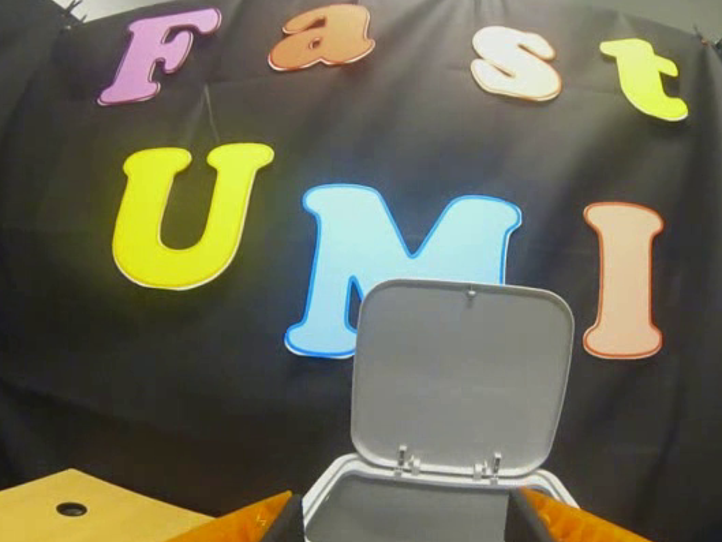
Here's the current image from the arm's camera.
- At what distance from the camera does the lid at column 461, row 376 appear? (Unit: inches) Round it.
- 15 inches
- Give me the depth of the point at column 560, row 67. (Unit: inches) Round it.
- 29 inches
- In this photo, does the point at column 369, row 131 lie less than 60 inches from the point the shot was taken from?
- Yep
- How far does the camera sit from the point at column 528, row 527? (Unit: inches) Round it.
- 4 inches
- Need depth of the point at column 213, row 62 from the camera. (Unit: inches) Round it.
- 31 inches
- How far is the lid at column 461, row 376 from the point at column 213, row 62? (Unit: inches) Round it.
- 33 inches
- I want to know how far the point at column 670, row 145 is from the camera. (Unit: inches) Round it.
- 27 inches
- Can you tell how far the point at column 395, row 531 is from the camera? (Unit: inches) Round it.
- 15 inches
